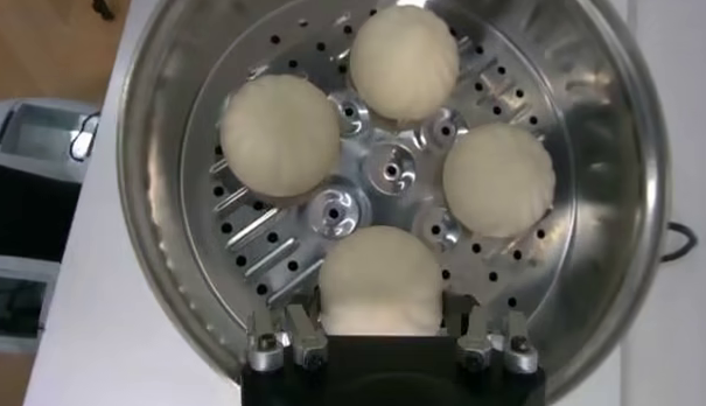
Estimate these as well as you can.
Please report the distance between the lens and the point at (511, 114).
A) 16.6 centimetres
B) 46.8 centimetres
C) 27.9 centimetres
C) 27.9 centimetres
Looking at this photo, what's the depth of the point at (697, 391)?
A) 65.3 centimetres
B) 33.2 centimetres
B) 33.2 centimetres
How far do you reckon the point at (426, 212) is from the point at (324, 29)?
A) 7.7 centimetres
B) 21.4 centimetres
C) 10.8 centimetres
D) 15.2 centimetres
D) 15.2 centimetres
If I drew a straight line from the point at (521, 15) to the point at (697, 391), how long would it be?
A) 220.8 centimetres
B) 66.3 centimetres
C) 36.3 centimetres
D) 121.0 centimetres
C) 36.3 centimetres
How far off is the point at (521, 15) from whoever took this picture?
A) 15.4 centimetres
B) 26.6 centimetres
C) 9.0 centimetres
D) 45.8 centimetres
B) 26.6 centimetres
